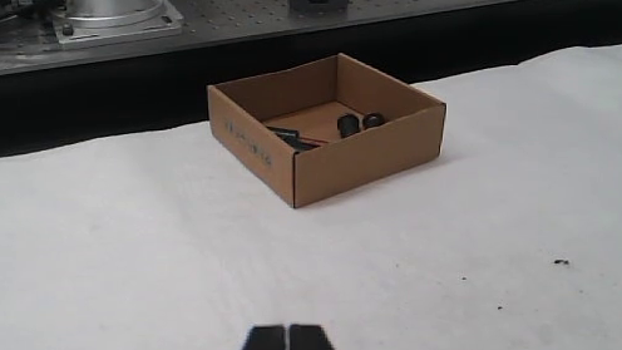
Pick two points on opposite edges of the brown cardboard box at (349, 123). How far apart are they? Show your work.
True size ≈ 18.0 cm
Opposite edges: (233, 151), (441, 101)
Size in the image = √((441 − 233)² + (151 − 101)²) = 214 px
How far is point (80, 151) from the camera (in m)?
0.561
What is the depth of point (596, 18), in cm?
79.0
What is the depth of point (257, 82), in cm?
57.8
